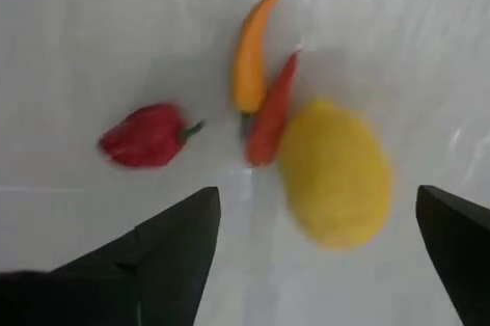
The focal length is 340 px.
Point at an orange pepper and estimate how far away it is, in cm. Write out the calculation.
Pixel: (249, 51)
Opposite edges: (235, 47), (264, 51)
Size in pixels = √((264 − 235)² + (51 − 47)²) = 29 px
Physical size ≈ 1.3 cm
Depth = focal length × physical size ÷ size in pixels = 340 × 1.3 ÷ 29 = 15.2 cm
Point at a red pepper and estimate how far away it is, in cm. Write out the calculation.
Pixel: (274, 109)
Opposite edges: (254, 165), (293, 53)
Size in pixels = √((293 − 254)² + (165 − 53)²) = 119 px
Physical size ≈ 5.8 cm
Depth = focal length × physical size ÷ size in pixels = 340 × 5.8 ÷ 119 = 16.6 cm
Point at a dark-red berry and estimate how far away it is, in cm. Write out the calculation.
Pixel: (143, 134)
Opposite edges: (119, 164), (178, 106)
Size in pixels = √((178 − 119)² + (164 − 106)²) = 83 px
Physical size ≈ 3.7 cm
Depth = focal length × physical size ÷ size in pixels = 340 × 3.7 ÷ 83 = 15.2 cm
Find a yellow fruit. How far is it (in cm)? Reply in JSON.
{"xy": [337, 172], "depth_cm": 14.4}
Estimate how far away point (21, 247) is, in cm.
17.7
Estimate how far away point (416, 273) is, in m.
0.224
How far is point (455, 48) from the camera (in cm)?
17.3
